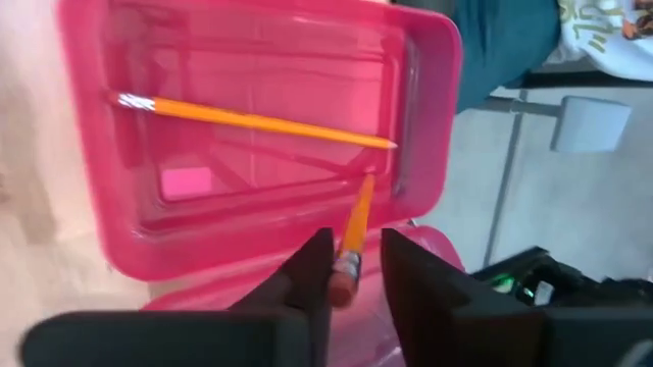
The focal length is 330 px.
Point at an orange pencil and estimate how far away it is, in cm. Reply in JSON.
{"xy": [166, 107], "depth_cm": 16.9}
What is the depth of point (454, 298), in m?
0.062
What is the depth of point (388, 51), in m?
0.234
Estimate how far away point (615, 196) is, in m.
2.888
